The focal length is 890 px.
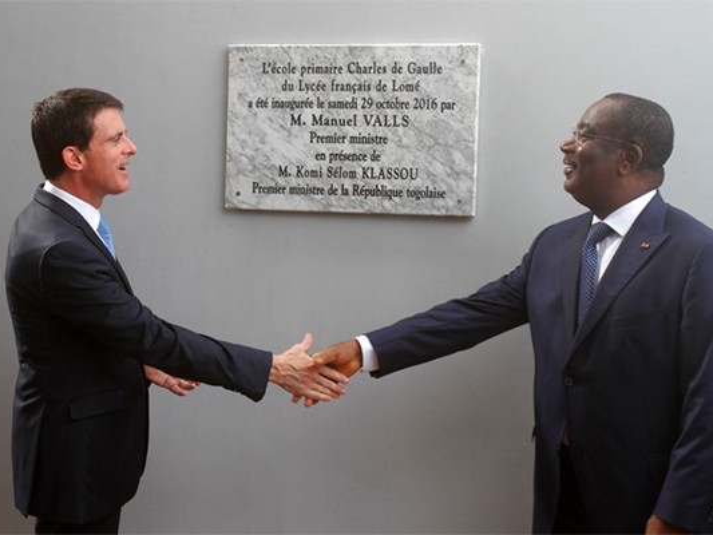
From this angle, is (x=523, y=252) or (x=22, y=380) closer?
(x=22, y=380)

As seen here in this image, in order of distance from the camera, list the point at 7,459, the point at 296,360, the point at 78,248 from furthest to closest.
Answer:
the point at 7,459
the point at 296,360
the point at 78,248

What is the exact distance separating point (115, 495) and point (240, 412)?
0.80 meters

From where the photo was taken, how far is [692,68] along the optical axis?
274 centimetres

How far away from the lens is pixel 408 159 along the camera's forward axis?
2921 mm

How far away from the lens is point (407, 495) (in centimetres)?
300

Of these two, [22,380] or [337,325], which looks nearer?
[22,380]

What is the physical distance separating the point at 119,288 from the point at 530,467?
146 cm

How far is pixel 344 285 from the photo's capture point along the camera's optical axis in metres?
3.00

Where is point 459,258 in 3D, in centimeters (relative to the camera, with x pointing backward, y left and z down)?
(-293, -34, -3)

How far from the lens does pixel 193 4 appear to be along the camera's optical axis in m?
3.05

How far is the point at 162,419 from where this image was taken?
10.3 feet

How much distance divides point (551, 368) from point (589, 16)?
1.17 meters

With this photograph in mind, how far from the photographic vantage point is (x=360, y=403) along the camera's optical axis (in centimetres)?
302

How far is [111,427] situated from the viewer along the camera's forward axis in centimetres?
231

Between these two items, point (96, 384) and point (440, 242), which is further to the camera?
point (440, 242)

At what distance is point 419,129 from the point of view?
291cm

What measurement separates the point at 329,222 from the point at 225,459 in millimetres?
911

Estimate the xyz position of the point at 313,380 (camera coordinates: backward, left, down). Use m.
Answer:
(-2.71, 0.13, 0.35)

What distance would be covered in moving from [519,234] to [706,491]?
42.5 inches

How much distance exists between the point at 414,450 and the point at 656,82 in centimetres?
141

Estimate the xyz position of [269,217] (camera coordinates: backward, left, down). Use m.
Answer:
(-3.04, 0.30, -0.17)

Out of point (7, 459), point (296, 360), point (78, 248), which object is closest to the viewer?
point (78, 248)
